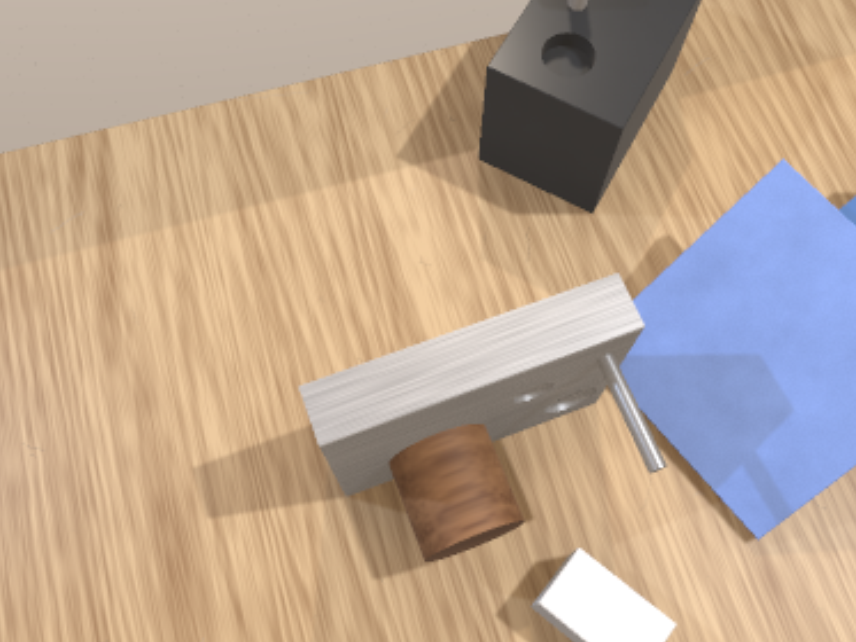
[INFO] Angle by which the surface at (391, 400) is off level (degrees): 0
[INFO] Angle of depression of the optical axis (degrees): 68
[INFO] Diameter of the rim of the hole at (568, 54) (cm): 2.6
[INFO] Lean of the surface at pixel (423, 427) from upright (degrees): 1
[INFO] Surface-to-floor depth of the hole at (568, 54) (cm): 0.9
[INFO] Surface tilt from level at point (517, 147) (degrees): 90
